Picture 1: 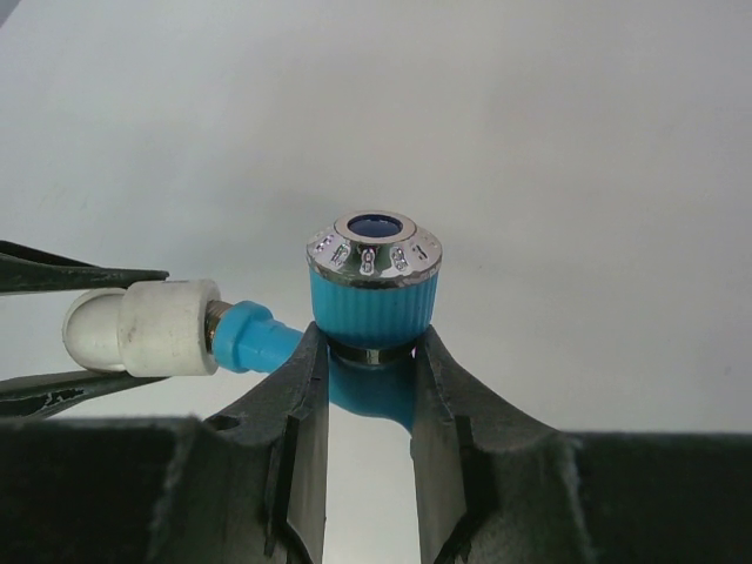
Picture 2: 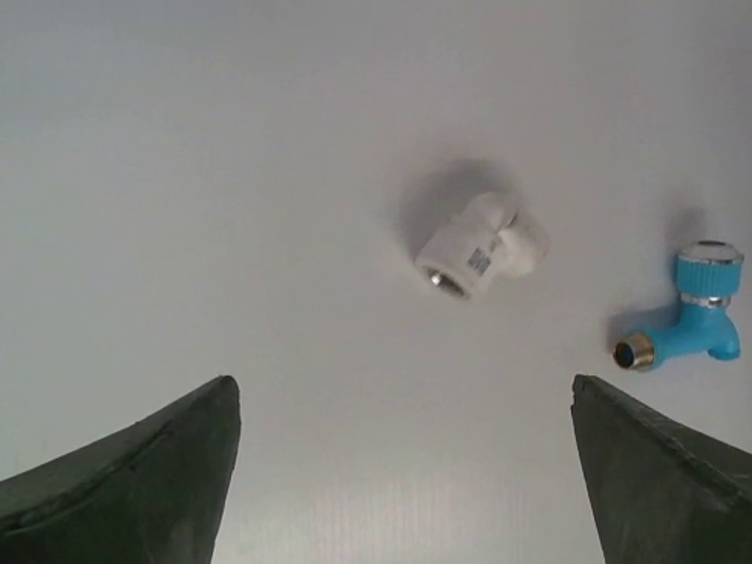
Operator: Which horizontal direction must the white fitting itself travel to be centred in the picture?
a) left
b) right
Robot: a
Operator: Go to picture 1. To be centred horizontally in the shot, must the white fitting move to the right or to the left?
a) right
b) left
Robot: a
